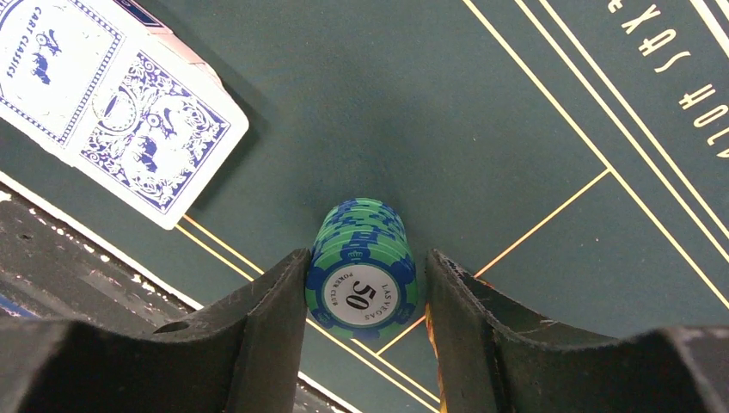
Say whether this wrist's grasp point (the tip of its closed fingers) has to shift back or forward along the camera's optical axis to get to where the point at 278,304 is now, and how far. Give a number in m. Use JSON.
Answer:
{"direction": "back", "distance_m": 0.054}

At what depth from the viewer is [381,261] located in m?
0.125

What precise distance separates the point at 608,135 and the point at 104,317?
0.267 metres

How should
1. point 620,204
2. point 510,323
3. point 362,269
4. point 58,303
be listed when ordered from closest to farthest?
point 510,323, point 362,269, point 620,204, point 58,303

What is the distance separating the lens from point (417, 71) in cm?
14.9

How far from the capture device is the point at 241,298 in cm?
9.3

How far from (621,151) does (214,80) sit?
17.0 centimetres

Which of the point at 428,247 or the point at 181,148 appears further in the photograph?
the point at 428,247

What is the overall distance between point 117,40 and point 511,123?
0.153 meters

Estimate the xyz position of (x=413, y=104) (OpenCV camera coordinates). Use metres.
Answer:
(0.017, -0.044, 0.154)

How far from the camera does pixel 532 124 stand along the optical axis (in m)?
0.156

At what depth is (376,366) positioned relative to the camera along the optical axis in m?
0.213

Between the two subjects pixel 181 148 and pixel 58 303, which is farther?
pixel 58 303

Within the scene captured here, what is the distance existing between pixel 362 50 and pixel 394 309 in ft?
0.325

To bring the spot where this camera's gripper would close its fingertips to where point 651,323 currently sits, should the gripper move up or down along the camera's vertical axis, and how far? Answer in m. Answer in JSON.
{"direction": "down", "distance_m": 0.033}

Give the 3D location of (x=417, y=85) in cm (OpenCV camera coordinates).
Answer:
(1.9, -5.1, 15.1)

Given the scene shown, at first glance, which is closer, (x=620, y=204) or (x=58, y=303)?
(x=620, y=204)

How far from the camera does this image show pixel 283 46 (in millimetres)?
146

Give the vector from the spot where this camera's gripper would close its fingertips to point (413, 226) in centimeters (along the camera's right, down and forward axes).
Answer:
(2.1, -1.9, 2.8)

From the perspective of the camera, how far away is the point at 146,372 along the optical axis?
45 millimetres

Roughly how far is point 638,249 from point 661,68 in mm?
82

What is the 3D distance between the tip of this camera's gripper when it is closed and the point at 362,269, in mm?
23

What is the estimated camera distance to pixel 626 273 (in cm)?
18.4

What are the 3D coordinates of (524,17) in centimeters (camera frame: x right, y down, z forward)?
(5.8, -7.3, 14.0)

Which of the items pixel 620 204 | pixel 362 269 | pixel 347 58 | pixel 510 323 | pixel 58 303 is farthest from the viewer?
pixel 58 303

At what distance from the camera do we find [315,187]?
0.557ft

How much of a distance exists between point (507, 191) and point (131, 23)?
16.0 cm
